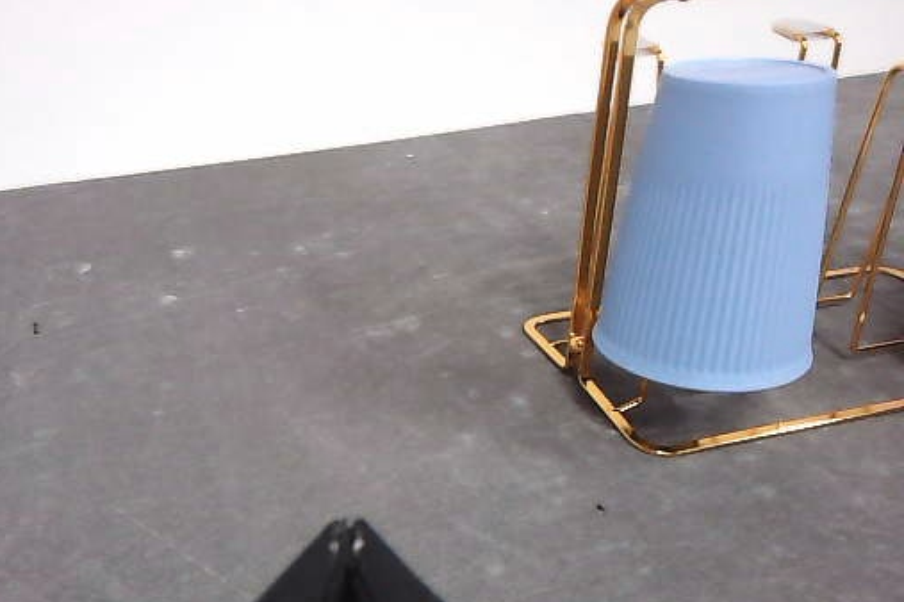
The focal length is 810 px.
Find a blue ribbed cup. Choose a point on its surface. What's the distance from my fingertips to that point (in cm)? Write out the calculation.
Where the fingertips would meet: pixel (346, 547), depth ≈ 13.3 cm
Blue ribbed cup: pixel (708, 307), depth ≈ 28.7 cm
Ahead = object depth - fingertip depth = 28.7 - 13.3 = 15.4 cm
Right of the fingertips ≈ 12.8 cm
Down from the fingertips ≈ -5.4 cm
Straight-line distance = √(ahead² + right² + down²) = √(15.4² + 12.8² + (-5.4)²) = 20.7 cm
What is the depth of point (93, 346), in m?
0.43
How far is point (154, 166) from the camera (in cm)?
69.9
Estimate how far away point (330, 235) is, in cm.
55.0
